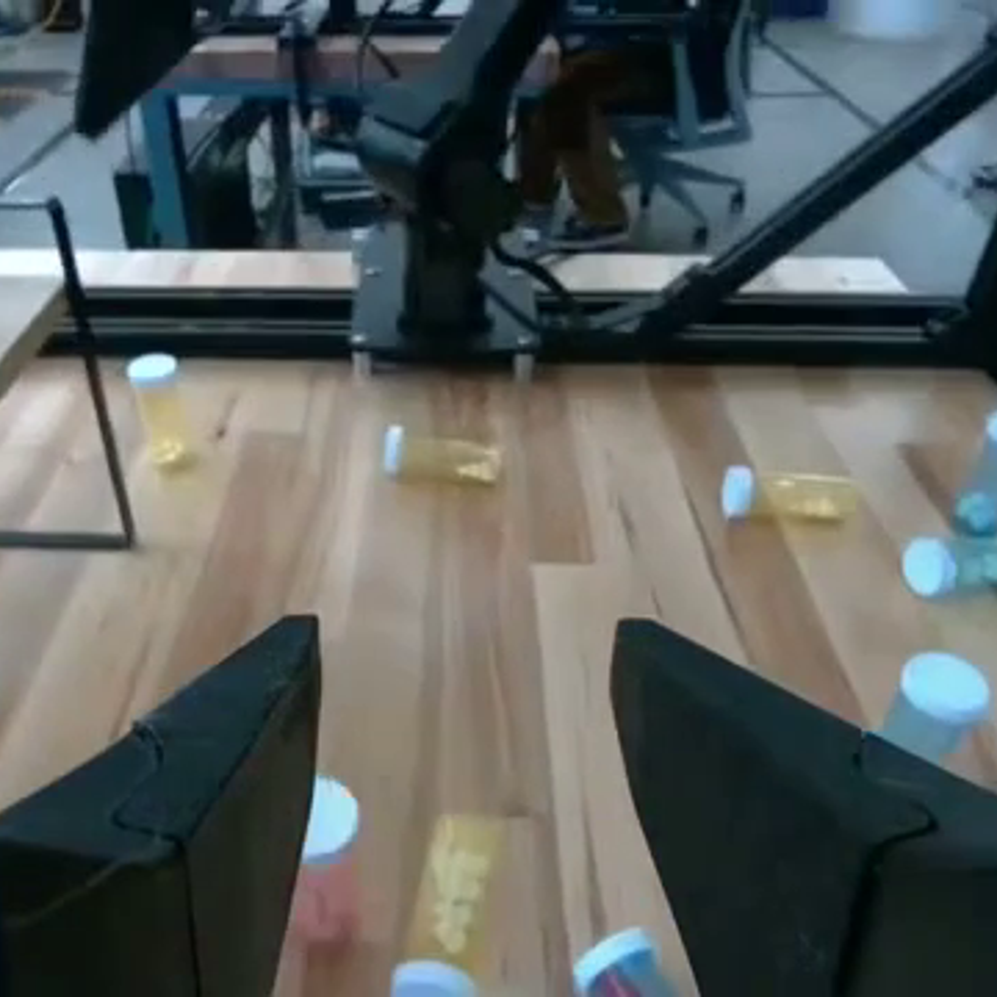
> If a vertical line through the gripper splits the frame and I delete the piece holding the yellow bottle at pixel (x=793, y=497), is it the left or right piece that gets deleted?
right
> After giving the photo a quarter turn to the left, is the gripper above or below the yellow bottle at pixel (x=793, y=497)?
below
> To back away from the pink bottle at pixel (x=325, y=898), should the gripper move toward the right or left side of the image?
right
